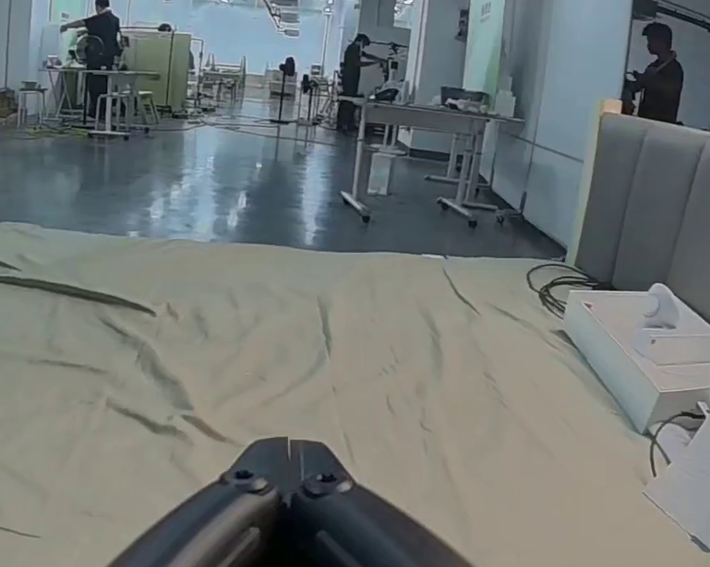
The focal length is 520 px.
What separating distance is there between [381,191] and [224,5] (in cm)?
436.0

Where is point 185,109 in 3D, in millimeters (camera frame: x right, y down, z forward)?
(-2134, -2203, 6164)

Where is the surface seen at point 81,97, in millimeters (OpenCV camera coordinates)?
(-3254, -2206, 5438)

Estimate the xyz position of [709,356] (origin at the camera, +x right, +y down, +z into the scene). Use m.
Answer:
(0.498, 0.113, 0.636)

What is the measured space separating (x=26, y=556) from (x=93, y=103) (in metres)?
6.278

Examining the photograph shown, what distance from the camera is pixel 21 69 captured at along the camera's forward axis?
5.525 m

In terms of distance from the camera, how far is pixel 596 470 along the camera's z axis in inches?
20.07

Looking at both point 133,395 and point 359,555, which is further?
point 133,395

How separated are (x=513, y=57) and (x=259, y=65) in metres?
3.937

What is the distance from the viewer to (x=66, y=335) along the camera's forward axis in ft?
1.972

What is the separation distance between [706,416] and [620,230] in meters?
0.540

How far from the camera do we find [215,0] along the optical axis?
629.0cm

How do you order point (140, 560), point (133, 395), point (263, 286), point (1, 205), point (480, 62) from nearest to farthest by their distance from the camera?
point (140, 560), point (133, 395), point (263, 286), point (1, 205), point (480, 62)

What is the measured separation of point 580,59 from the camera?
280.7 centimetres

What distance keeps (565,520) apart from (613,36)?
2759 mm

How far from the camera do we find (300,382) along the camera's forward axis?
0.605 metres

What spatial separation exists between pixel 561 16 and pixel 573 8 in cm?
19.9

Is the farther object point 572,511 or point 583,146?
point 583,146

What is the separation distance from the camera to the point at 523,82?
12.214ft

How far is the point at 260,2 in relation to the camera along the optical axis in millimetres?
6327

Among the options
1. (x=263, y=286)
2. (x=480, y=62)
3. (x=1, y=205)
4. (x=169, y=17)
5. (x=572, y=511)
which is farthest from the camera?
(x=169, y=17)

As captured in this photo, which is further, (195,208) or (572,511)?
(195,208)

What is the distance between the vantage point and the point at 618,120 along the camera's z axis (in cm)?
99.2
